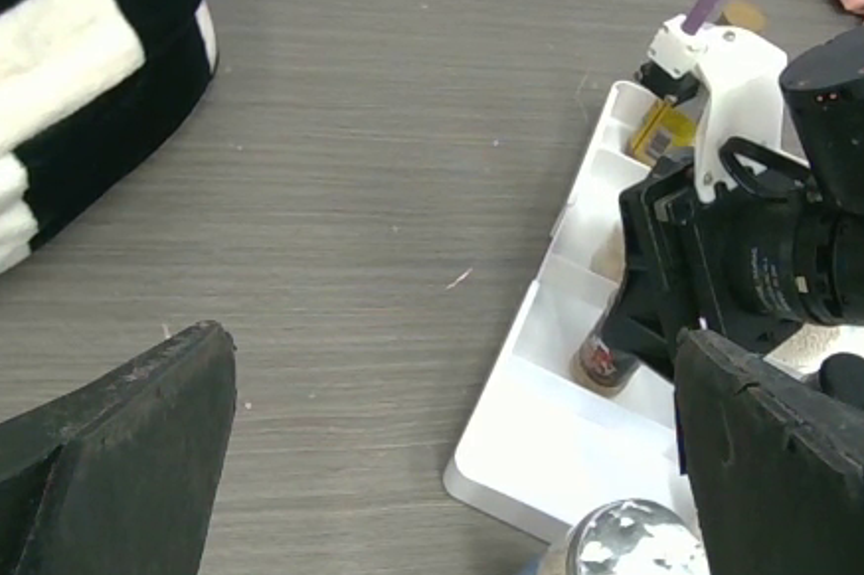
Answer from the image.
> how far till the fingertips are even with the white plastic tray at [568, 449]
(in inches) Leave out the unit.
6.1
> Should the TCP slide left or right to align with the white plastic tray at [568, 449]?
right
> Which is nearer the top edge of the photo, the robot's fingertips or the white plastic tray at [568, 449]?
the robot's fingertips
